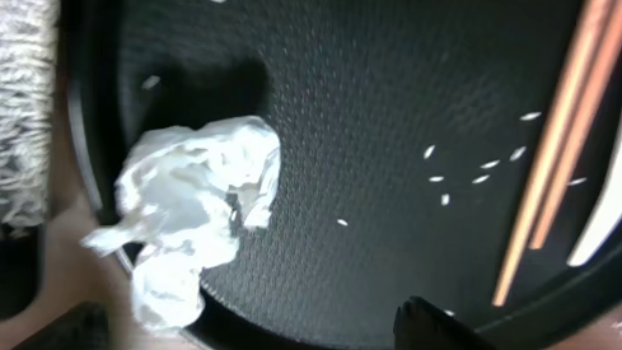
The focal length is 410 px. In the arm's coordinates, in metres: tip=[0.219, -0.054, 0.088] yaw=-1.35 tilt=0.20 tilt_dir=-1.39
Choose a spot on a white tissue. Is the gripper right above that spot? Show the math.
White tissue: pixel (190, 166)
Where the gripper would land: (214, 185)
Gap right in the picture ≈ -0.008 m
Gap up in the picture ≈ 0.008 m
Picture right, in the arm's axes = (cos(yaw), sin(yaw)) = (cos(-1.35), sin(-1.35)) = (0.219, -0.976)
Picture up, in the arm's axes = (-sin(yaw), cos(yaw)) = (0.976, 0.219)
Move = gap right × picture right + gap up × picture up = -0.008 × (0.219, -0.976) + 0.008 × (0.976, 0.219) = (0.006, 0.010) m
Target = tip + move = (0.219, -0.054) + (0.006, 0.010) = (0.225, -0.044) m
Distance to move = √(0.006² + 0.010²) = 0.012 m
Lined up (within 0.02 m)? 0.012 < 0.02, so yes
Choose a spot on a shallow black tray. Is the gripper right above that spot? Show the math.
Shallow black tray: pixel (387, 46)
Where the gripper would land: (214, 185)
Gap right in the picture ≈ 0.078 m
Gap up in the picture ≈ 0.044 m
Picture right, in the arm's axes = (cos(yaw), sin(yaw)) = (cos(-1.35), sin(-1.35)) = (0.219, -0.976)
Picture up, in the arm's axes = (-sin(yaw), cos(yaw)) = (0.976, 0.219)
Move = gap right × picture right + gap up × picture up = 0.078 × (0.219, -0.976) + 0.044 × (0.976, 0.219) = (0.060, -0.066) m
Target = tip + move = (0.219, -0.054) + (0.060, -0.066) = (0.279, -0.120) m
Distance to move = √(0.060² + (-0.066)²) = 0.089 m
Lined up (within 0.02 m)? 0.089 ≥ 0.02, so no
